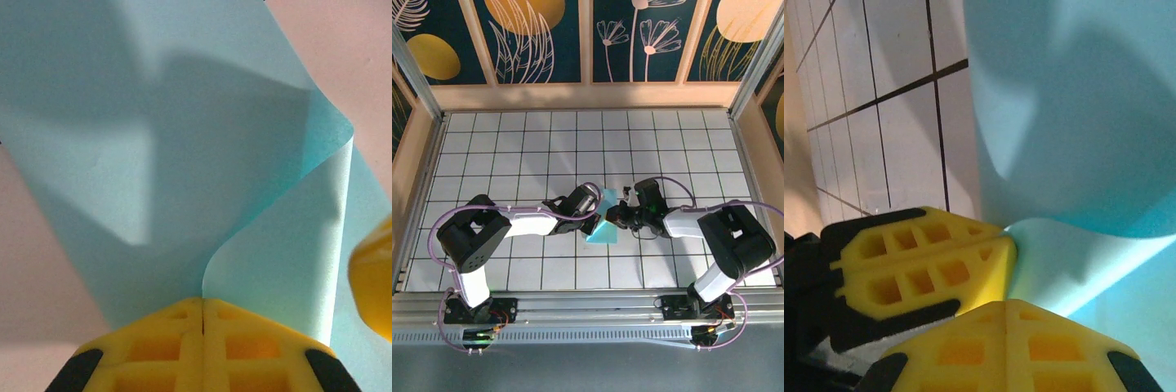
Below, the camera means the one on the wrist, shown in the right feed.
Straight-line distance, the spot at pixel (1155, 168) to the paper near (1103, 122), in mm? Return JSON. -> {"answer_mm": 20}
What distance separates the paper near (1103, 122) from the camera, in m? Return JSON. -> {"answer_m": 0.091}
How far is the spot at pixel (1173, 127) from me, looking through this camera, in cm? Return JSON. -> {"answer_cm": 7.5}
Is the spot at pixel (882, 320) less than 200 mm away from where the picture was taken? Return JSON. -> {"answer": true}
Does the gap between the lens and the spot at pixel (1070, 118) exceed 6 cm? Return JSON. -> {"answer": true}
